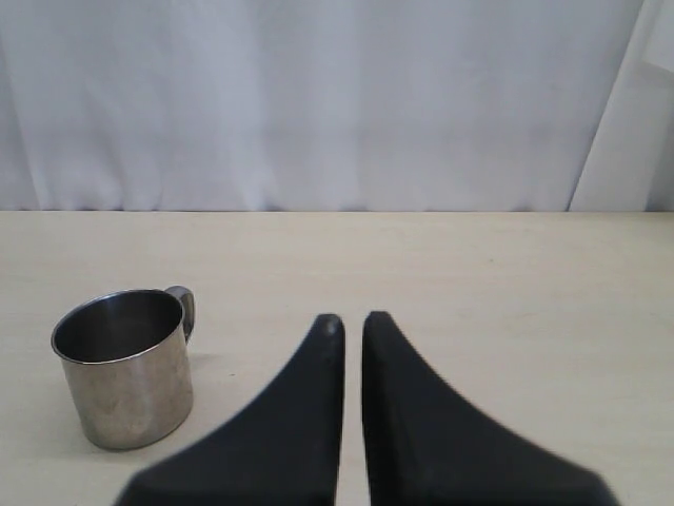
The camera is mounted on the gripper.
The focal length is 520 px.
Figure out the length of the mug. [metres] A rough figure will do. Answer in a sentence. The real-world length of the mug comes to approximately 0.11 m.
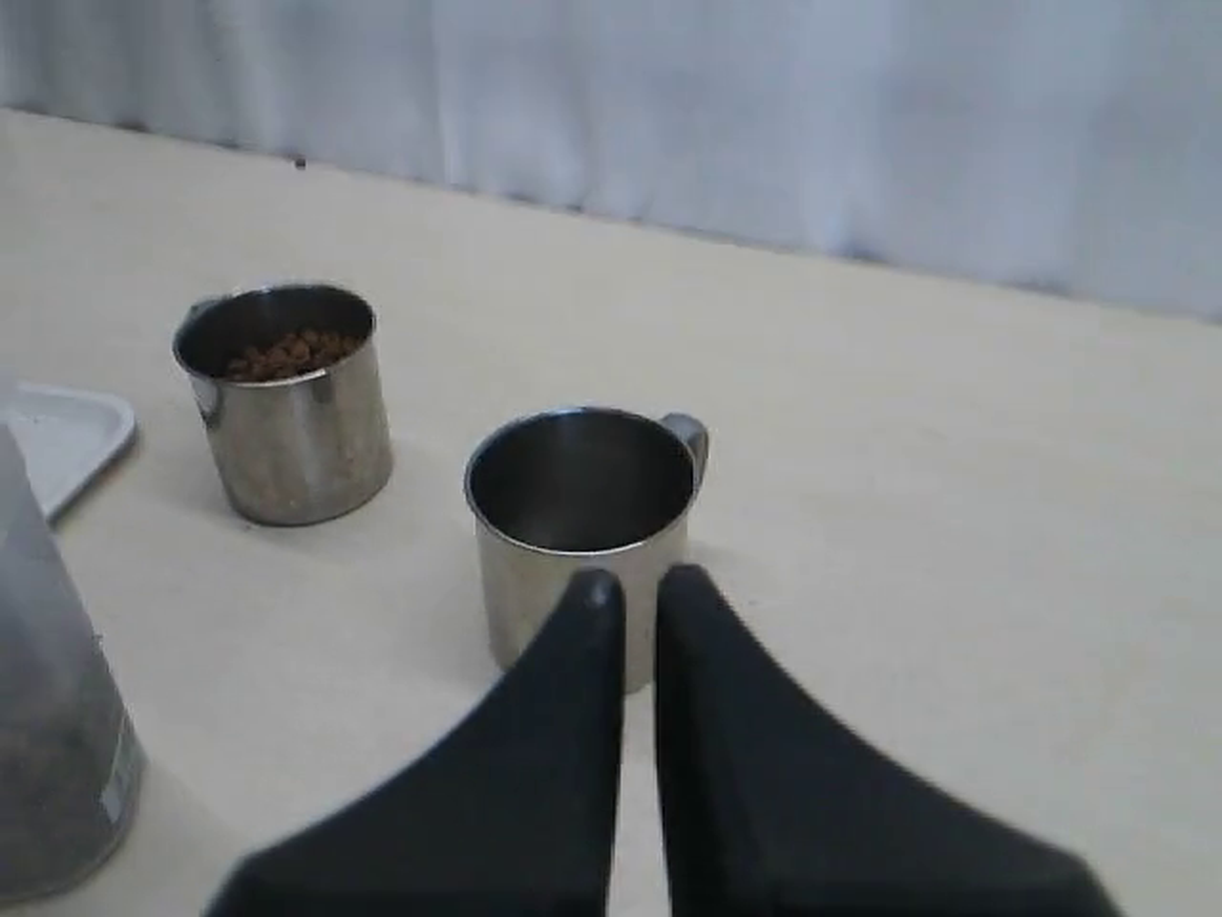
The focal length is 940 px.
Figure out the length of the steel mug @ (x=298, y=444). [metres] A rough figure will do. Answer in a sentence. The real-world length of the steel mug @ (x=298, y=444) comes to approximately 0.11 m.
